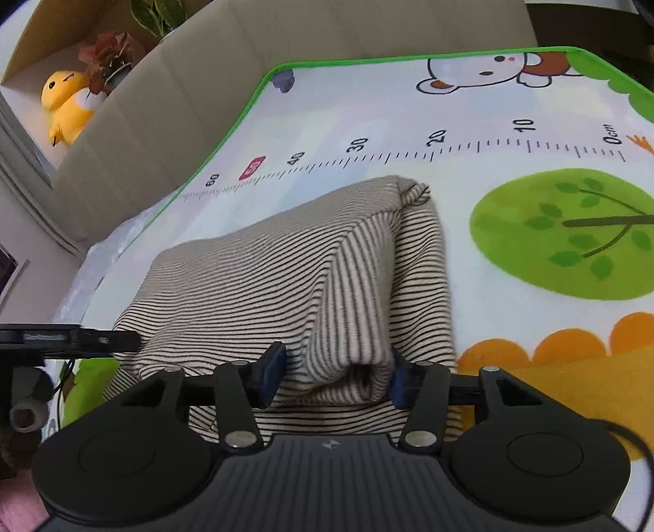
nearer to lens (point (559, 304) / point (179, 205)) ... Point (559, 304)
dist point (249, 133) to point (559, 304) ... 564 millimeters
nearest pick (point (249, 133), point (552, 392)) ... Point (552, 392)
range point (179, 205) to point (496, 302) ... 550 millimeters
